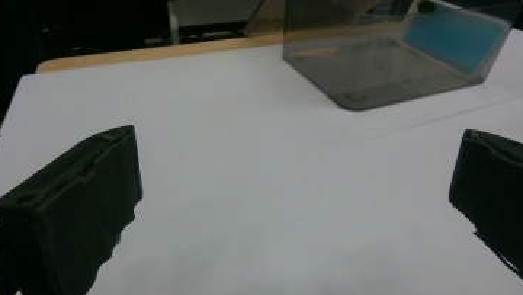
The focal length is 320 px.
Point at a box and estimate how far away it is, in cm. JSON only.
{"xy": [395, 38], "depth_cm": 29.3}
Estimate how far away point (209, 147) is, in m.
0.274
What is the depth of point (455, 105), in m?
0.349
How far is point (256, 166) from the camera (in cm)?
25.6
